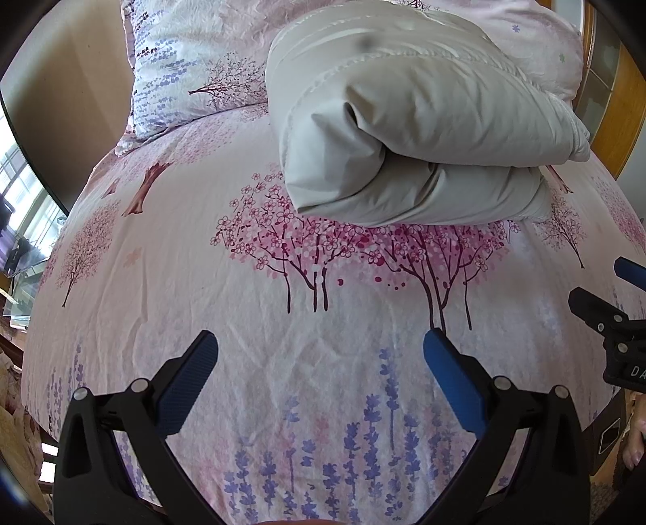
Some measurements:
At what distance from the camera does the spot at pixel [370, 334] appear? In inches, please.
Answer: 5.4 inches
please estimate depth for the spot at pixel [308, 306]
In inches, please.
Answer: 5.9 inches
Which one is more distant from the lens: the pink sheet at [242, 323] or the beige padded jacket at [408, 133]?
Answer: The pink sheet
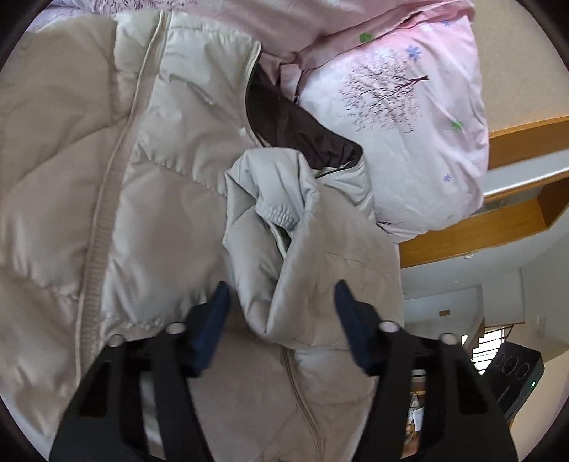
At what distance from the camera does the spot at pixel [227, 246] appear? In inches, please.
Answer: 5.6 inches
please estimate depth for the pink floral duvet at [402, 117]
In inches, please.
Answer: 9.5 inches
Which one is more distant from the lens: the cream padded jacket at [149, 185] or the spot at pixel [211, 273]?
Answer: The spot at pixel [211, 273]
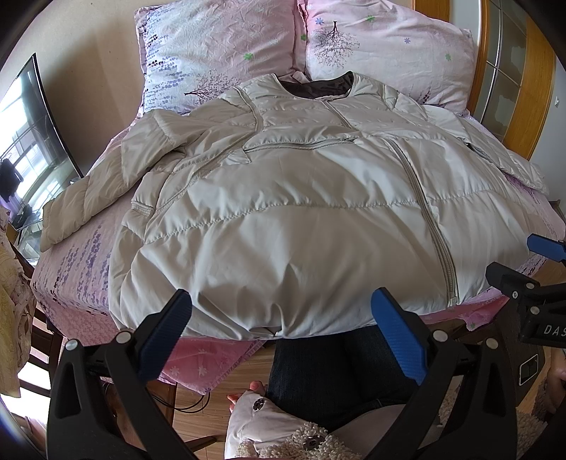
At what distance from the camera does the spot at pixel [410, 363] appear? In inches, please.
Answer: 2.4 inches
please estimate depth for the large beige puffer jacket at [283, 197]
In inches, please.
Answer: 6.3 inches
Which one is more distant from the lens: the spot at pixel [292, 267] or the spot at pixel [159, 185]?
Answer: The spot at pixel [159, 185]
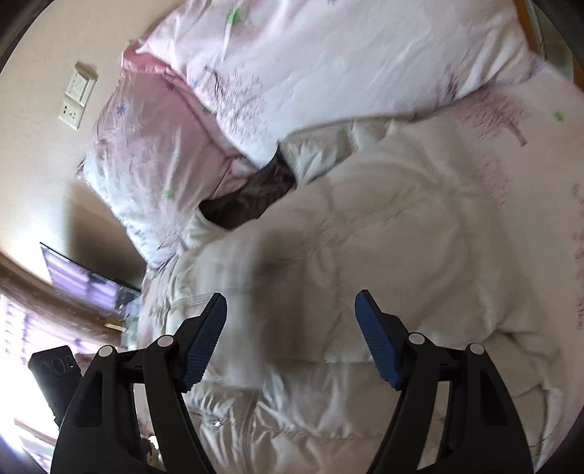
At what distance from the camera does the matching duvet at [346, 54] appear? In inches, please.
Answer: 6.6 inches
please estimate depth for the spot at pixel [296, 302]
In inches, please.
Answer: 6.8 inches
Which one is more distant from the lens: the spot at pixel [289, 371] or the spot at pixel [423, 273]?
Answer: The spot at pixel [289, 371]
